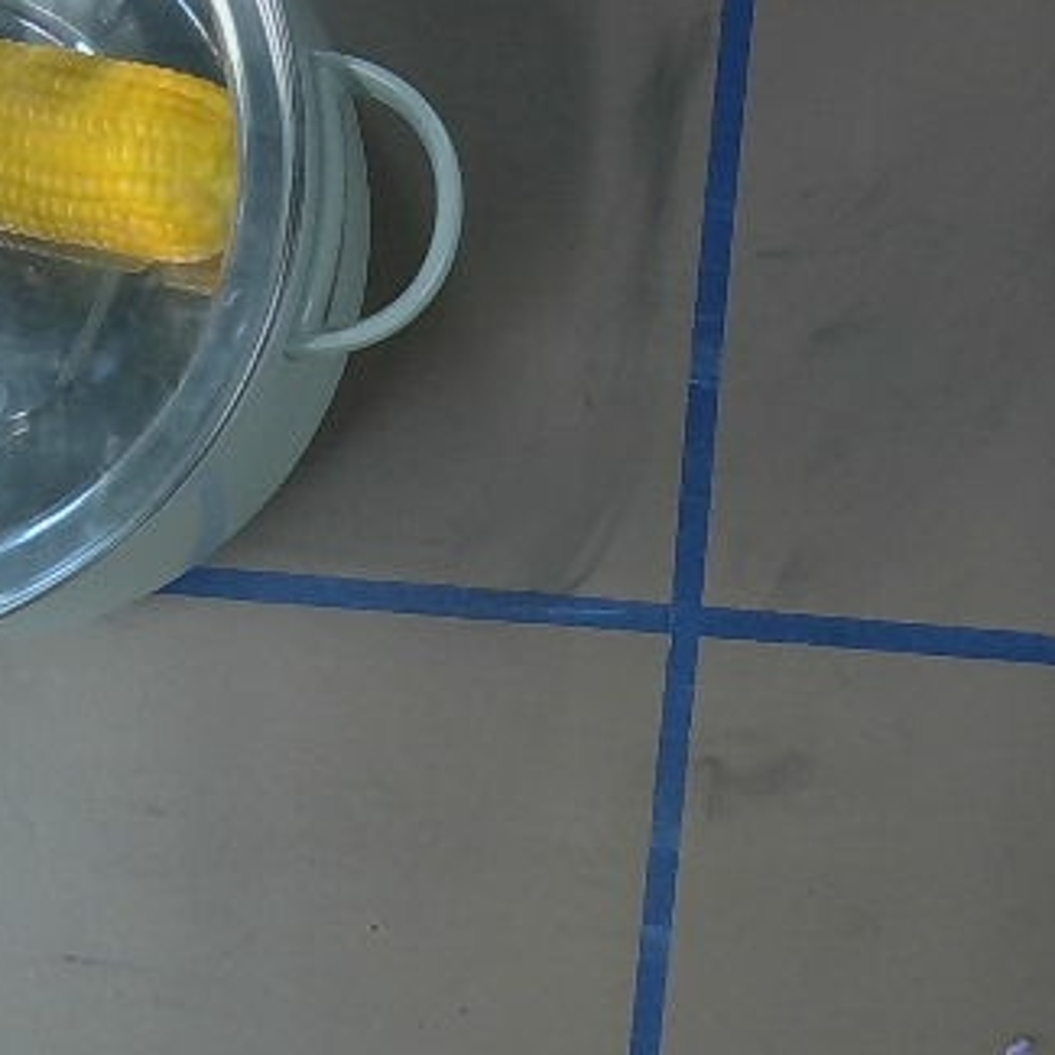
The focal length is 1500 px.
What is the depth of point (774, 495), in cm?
48.5
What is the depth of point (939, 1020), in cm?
49.4
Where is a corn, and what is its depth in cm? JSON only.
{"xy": [60, 147], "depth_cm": 38.5}
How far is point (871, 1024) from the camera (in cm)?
49.4
